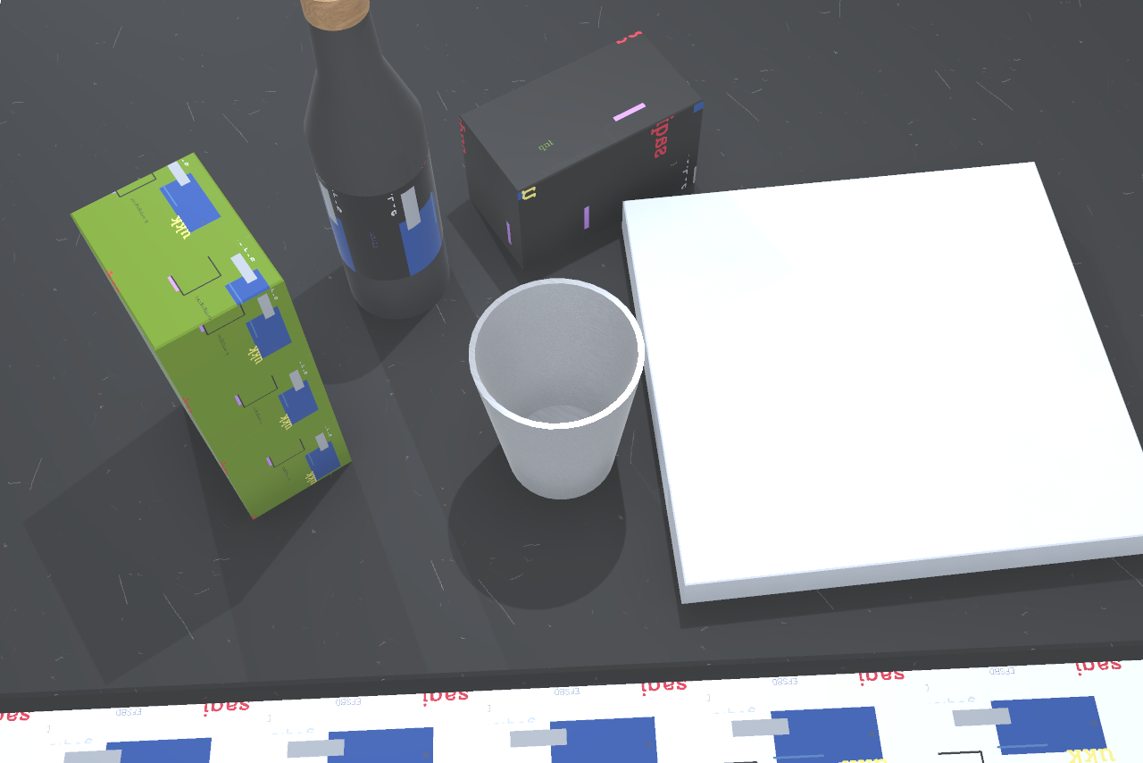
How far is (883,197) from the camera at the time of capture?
740 mm

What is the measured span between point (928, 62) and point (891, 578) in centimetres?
36.9

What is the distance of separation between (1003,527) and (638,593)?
0.188 meters

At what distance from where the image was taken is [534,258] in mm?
747

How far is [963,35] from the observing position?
842mm

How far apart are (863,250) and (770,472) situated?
15.4 centimetres

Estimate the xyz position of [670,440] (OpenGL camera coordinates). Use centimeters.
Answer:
(5.2, -3.1, -66.2)

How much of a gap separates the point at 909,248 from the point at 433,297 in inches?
10.89

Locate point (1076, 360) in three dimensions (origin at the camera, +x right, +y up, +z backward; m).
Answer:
(0.275, 0.011, -0.683)

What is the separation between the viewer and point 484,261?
29.74 inches

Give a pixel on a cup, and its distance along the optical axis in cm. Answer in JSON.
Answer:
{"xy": [557, 379], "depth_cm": 68.2}

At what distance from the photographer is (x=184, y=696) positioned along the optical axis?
640mm

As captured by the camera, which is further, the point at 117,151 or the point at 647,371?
the point at 117,151

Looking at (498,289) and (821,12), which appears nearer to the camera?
(498,289)

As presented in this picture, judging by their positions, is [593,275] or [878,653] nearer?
[878,653]

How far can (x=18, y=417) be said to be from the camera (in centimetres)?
70.7

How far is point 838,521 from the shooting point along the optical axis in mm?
638

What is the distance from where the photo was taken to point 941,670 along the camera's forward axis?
4.808ft
